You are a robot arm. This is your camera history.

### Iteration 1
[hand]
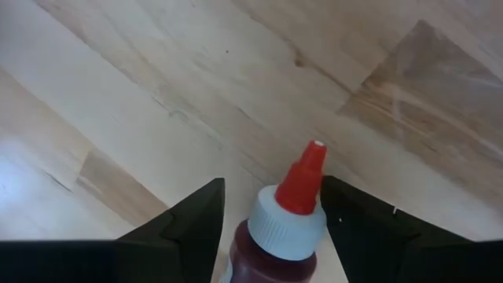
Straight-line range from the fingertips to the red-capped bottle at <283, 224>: 2cm.

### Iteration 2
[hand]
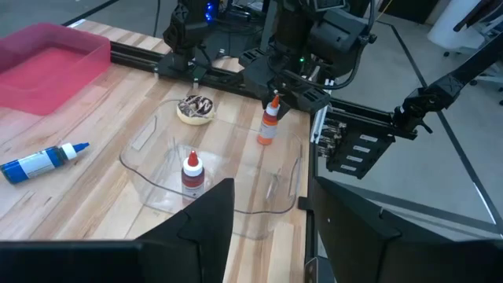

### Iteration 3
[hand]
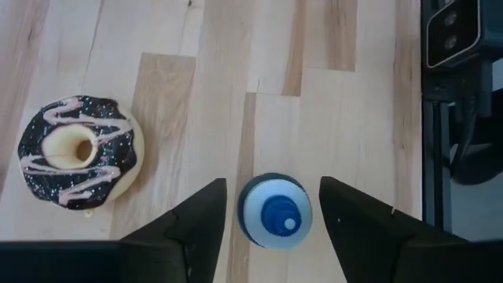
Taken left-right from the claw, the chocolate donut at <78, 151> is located 13cm to the left.
